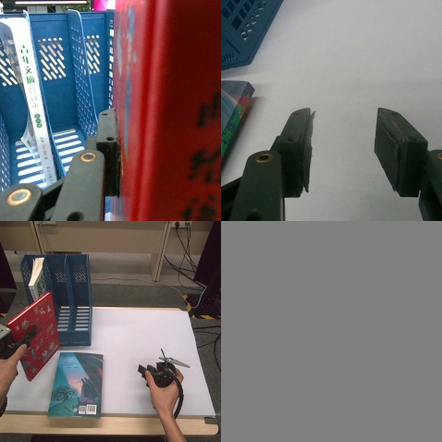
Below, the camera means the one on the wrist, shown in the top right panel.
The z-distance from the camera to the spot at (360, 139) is 0.168 meters.
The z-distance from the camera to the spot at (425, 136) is 0.150 meters.
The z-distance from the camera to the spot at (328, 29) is 0.272 meters.
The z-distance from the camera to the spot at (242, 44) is 0.290 meters.
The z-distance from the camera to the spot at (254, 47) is 0.310 meters.
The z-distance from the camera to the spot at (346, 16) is 0.273 meters.
